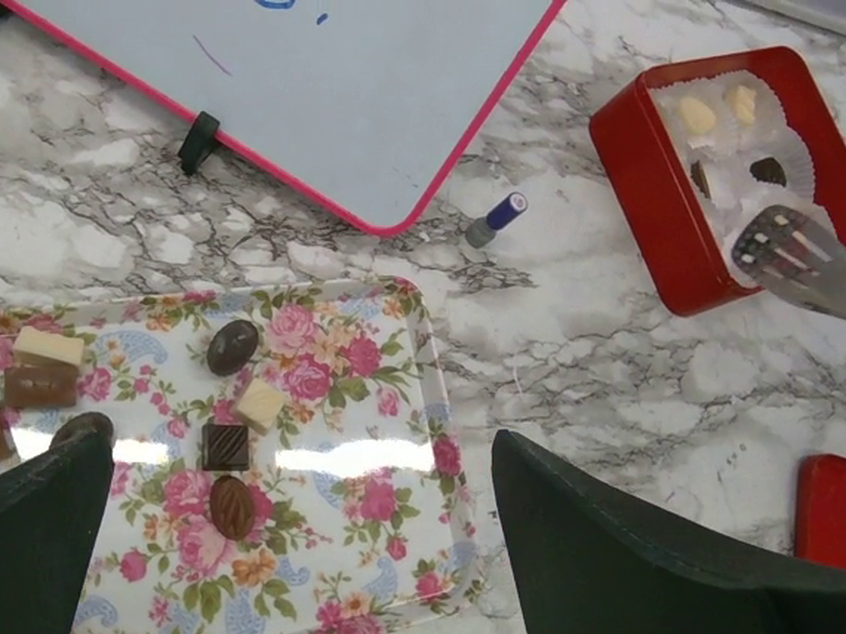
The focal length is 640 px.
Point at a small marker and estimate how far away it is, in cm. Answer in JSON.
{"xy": [483, 228], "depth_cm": 44.5}
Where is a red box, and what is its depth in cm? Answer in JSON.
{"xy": [697, 288], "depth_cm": 47.1}
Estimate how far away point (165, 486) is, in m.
0.361
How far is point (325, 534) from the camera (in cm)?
38.2
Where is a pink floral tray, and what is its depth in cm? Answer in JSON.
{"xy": [205, 606], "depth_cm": 35.4}
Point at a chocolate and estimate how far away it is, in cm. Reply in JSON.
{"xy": [234, 341], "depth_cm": 36.8}
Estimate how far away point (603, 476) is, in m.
0.449
